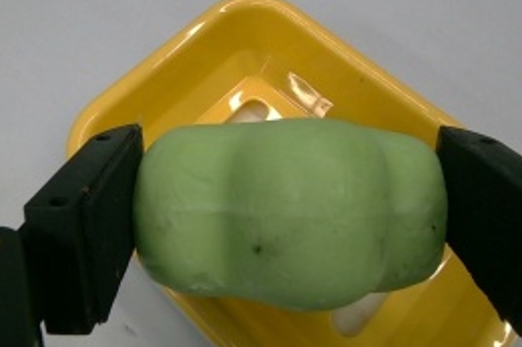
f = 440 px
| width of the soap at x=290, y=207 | 32 mm. |
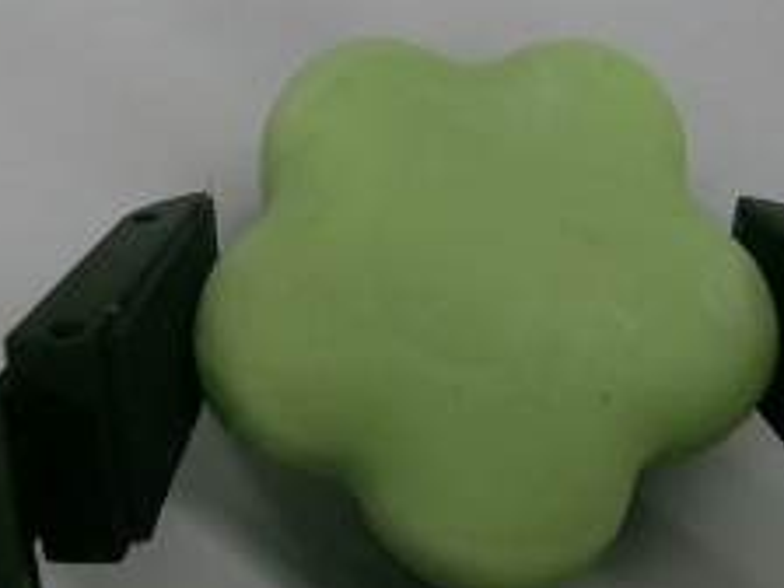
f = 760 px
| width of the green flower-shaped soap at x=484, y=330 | 52 mm. |
